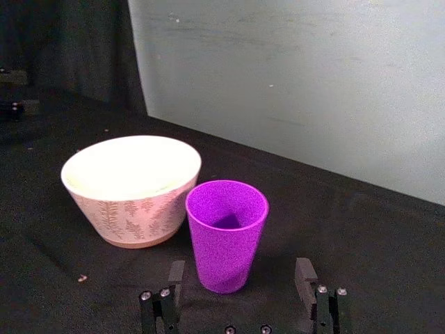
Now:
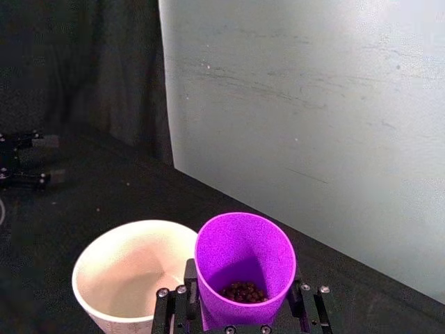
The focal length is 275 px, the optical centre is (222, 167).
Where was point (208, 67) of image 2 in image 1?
[177, 20]
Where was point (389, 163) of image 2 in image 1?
[359, 97]
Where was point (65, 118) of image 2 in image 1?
[29, 82]
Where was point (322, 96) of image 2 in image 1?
[293, 37]
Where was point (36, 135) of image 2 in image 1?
[2, 70]
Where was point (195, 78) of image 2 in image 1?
[165, 35]
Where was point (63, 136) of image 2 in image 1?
[30, 97]
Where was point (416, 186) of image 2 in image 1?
[385, 116]
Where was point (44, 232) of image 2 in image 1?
[23, 171]
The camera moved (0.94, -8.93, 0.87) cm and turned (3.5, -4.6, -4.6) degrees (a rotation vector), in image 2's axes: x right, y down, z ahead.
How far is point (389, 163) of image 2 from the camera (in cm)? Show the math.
Match in image 1: (359, 97)
Lens distortion: small
Without the rotation = (359, 97) rotated by (-3.5, 4.6, 4.6) degrees = (391, 124)
Shift in y = 124 − 163 = -39 px
Pixels from centre = 124 − 167 = -43 px
Depth = (focal length × move down − pixels from centre × move ahead) ÷ shift = (275 × (-8.93) − (-43) × 0.87) ÷ (-39) = (-2455.75 − (-37.41)) ÷ (-39) = -2418.34 ÷ (-39) = 62.0 cm
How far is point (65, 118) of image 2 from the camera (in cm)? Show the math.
Match in image 1: (29, 82)
Lens distortion: small
Without the rotation = (29, 82) rotated by (-3.5, 4.6, 4.6) degrees = (69, 90)
Shift in y = 90 − 118 = -28 px
Pixels from centre = 90 − 167 = -77 px
Depth = (focal length × move down − pixels from centre × move ahead) ÷ shift = (275 × (-8.93) − (-77) × 0.87) ÷ (-28) = (-2455.75 − (-66.99)) ÷ (-28) = -2388.76 ÷ (-28) = 85.3 cm
